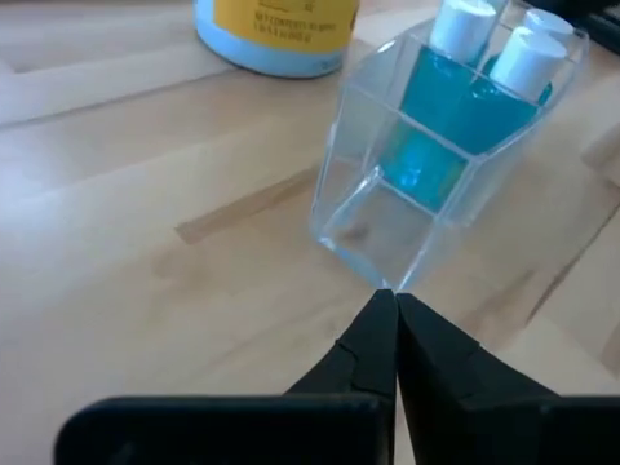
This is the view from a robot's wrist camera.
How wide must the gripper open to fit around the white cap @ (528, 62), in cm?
2.2 centimeters
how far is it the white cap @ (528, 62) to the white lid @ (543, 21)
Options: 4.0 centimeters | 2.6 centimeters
2.6 centimeters
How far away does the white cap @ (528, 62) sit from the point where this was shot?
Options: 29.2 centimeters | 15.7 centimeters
15.7 centimeters
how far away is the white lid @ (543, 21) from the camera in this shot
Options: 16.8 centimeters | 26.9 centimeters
16.8 centimeters
